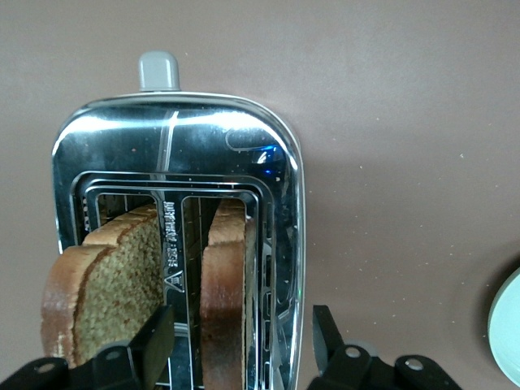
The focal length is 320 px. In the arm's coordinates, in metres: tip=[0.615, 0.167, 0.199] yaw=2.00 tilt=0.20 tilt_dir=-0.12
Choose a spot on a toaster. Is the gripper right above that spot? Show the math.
Toaster: at (174, 149)
Spot straight below the gripper: (242, 317)
Offset right in the image: about -0.039 m
Offset up in the image: about 0.085 m
Image right, in the arm's axes = (cos(yaw), sin(yaw)) = (cos(2.00), sin(2.00)) = (-0.416, 0.909)
Image up, in the arm's axes = (-sin(yaw), cos(yaw)) = (-0.909, -0.416)
Move = offset right * image right + offset up * image up = -0.039 * (-0.416, 0.909) + 0.085 * (-0.909, -0.416) = (-0.061, -0.071) m
Target = tip + move = (0.615, 0.167) + (-0.061, -0.071) = (0.554, 0.096) m
Distance to move = sqrt((-0.061)^2 + (-0.071)^2) = 0.094 m
Lined up (within 0.02 m)? 0.094 >= 0.02, so no
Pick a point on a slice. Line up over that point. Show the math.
Slice: at (103, 288)
Spot straight below the gripper: (242, 317)
Offset right in the image: about -0.075 m
Offset up in the image: about 0.014 m
Image right, in the arm's axes = (cos(yaw), sin(yaw)) = (cos(2.00), sin(2.00)) = (-0.416, 0.909)
Image up, in the arm's axes = (-sin(yaw), cos(yaw)) = (-0.909, -0.416)
Move = offset right * image right + offset up * image up = -0.075 * (-0.416, 0.909) + 0.014 * (-0.909, -0.416) = (0.018, -0.074) m
Target = tip + move = (0.615, 0.167) + (0.018, -0.074) = (0.633, 0.093) m
Distance to move = sqrt(0.018^2 + (-0.074)^2) = 0.076 m
Lined up to begin with (within 0.02 m)? 0.076 >= 0.02, so no
